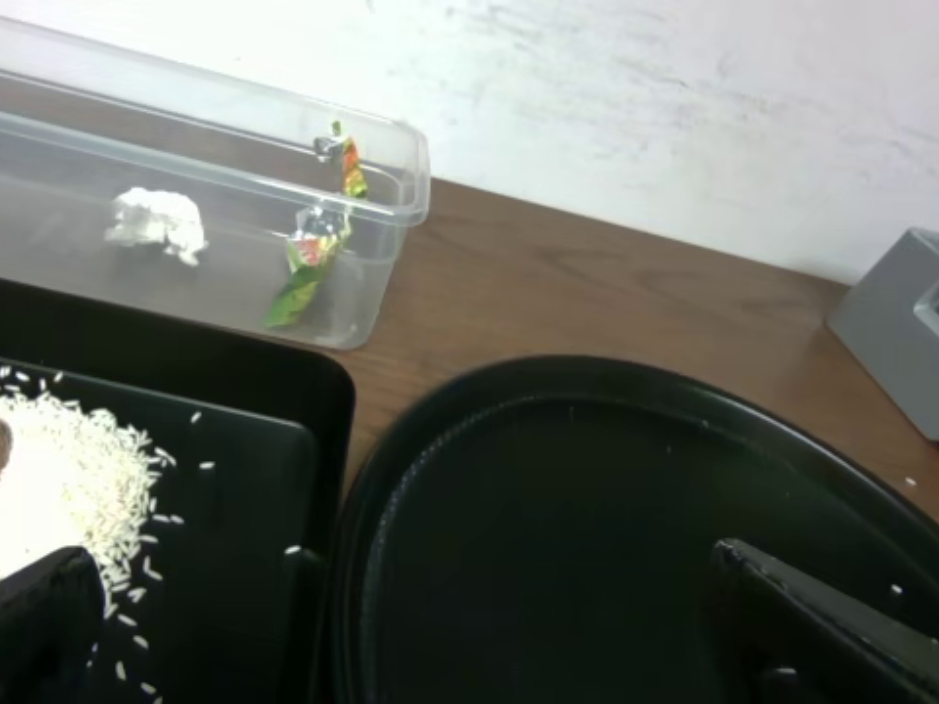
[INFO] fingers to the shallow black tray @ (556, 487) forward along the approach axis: 194 millimeters.
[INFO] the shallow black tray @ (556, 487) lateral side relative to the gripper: Right.
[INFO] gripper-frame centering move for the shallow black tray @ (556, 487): Right by 81 millimeters; down by 135 millimeters.
